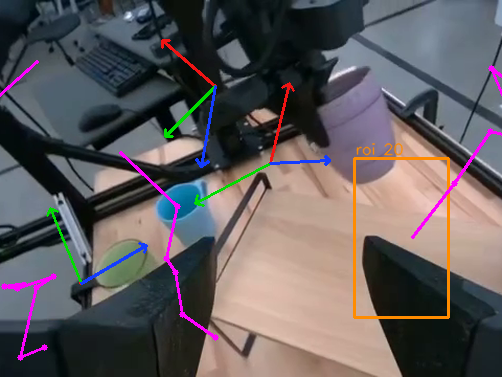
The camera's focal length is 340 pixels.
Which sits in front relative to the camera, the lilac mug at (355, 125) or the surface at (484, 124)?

the lilac mug at (355, 125)

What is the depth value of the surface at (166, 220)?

0.580m

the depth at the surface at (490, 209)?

0.543m

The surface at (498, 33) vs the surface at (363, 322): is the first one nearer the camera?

no

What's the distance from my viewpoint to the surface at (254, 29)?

0.282m

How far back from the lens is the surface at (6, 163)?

2.657m

